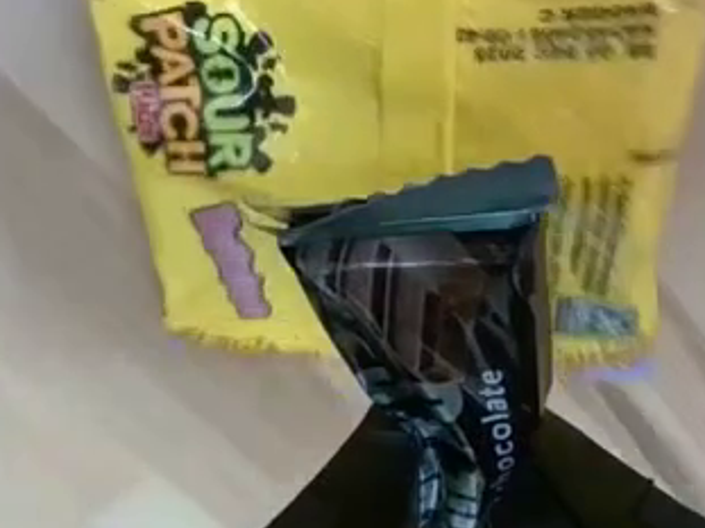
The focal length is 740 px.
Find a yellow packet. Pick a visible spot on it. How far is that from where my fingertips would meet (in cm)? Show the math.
Where the fingertips would meet: pixel (472, 434), depth: about 10.9 cm
Yellow packet: pixel (341, 64), depth: about 9.7 cm
Forward = object depth - fingertip depth = 9.7 - 10.9 = -1.2 cm
Right of the fingertips: about -1.8 cm
Down from the fingertips: about -5.1 cm
Total distance = sqrt(forward^2 + right^2 + down^2) = sqrt((-1.2)^2 + (-1.8)^2 + (-5.1)^2) = 5.5 cm
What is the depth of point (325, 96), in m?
0.099
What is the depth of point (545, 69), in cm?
9.6
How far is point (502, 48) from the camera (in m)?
0.095
